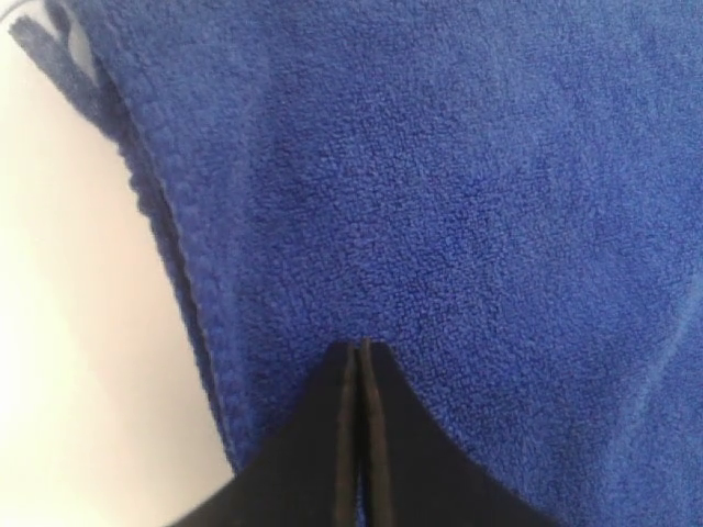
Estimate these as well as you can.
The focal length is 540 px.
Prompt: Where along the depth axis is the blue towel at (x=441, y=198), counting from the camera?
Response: Roughly 130 millimetres.

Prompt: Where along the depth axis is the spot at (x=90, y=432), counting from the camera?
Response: Roughly 113 millimetres.

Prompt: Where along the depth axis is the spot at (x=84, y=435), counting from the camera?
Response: Roughly 113 millimetres.

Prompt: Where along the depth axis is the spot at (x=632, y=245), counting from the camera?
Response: Roughly 147 millimetres.

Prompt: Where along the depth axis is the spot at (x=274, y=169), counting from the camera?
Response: Roughly 119 millimetres.

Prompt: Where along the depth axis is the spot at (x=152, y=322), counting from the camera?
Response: Roughly 116 millimetres.

